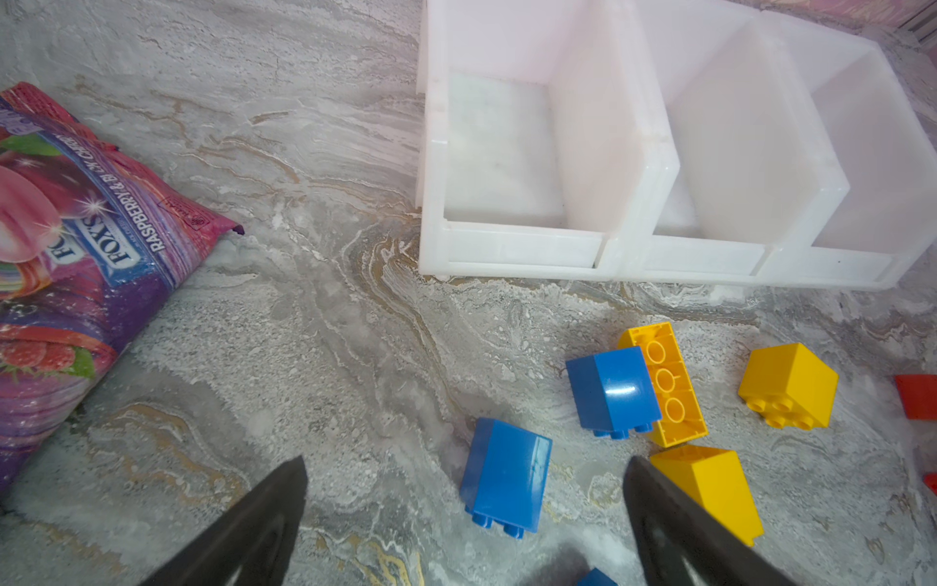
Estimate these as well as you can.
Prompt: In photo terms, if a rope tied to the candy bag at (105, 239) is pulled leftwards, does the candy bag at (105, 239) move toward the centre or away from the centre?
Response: away from the centre

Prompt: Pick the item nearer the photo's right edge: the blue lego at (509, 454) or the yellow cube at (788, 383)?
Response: the yellow cube

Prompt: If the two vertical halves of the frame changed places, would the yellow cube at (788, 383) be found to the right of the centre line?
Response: no

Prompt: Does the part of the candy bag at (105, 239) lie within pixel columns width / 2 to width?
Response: no

